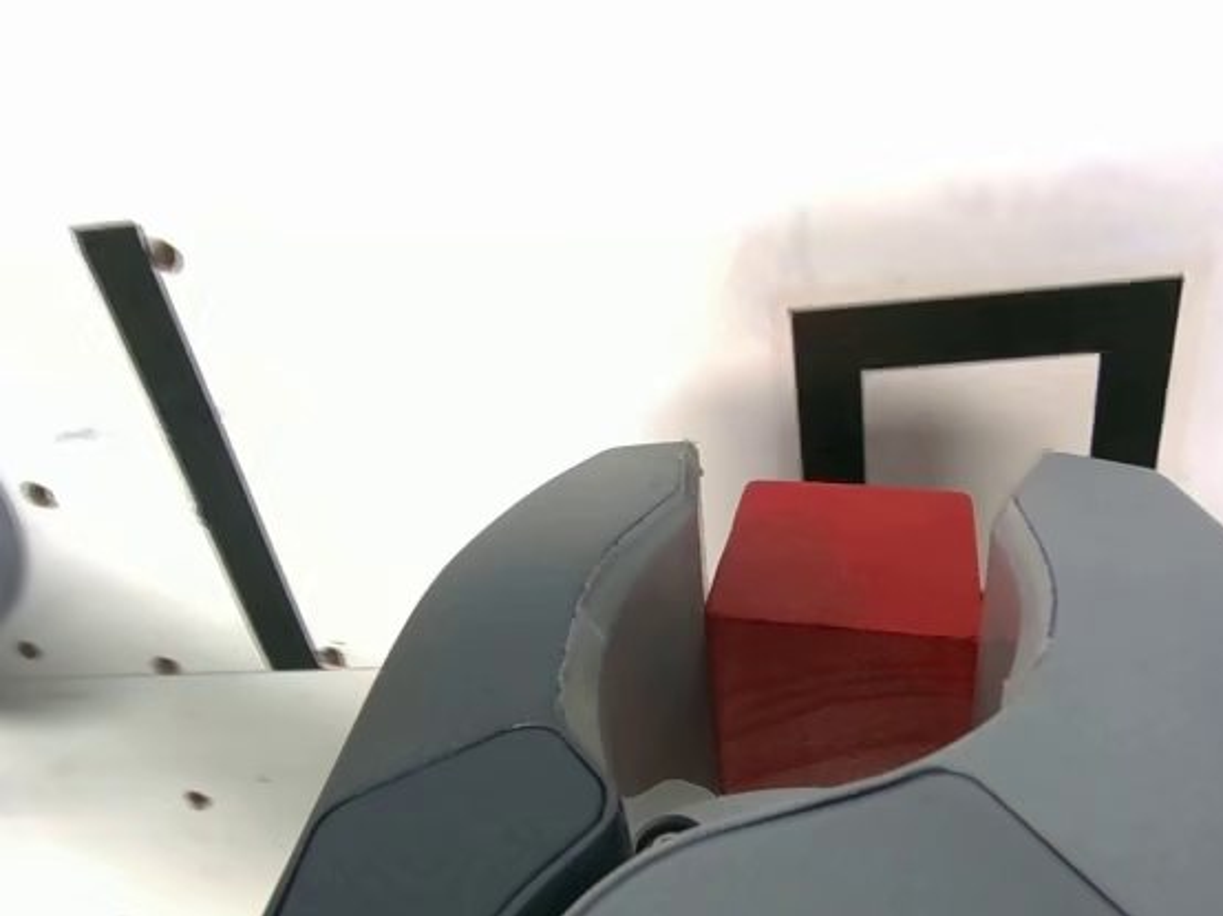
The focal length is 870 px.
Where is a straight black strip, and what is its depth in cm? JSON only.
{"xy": [115, 252], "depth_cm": 23.3}
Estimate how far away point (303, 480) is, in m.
0.263
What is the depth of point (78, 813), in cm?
34.8
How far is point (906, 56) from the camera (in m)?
0.195
